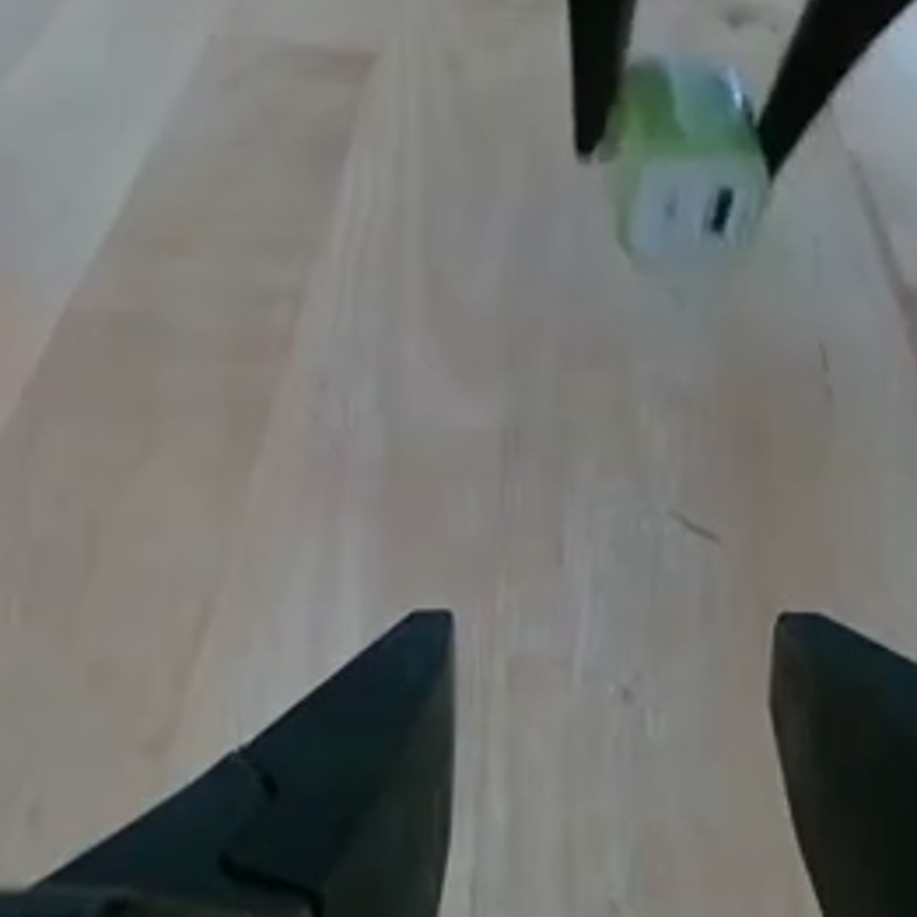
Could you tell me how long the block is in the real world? about 0.044 metres
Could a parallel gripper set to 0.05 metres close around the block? yes
